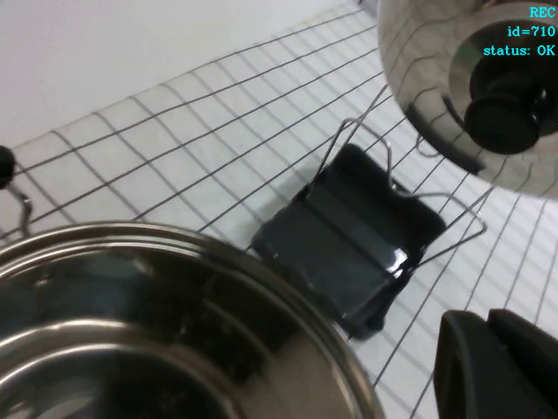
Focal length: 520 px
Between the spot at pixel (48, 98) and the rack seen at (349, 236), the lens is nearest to the spot at pixel (48, 98).
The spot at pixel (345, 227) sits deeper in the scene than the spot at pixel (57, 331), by 0.236 metres.
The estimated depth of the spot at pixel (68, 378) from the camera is 0.334 metres.
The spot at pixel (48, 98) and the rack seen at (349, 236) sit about 0.314 metres from each other.
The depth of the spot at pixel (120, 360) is 0.342 metres.
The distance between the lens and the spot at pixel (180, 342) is 0.341 metres.
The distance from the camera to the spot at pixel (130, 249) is 0.297 metres.
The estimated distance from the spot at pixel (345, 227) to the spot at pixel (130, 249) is 0.308 metres.
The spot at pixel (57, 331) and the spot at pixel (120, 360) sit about 0.043 metres from each other.
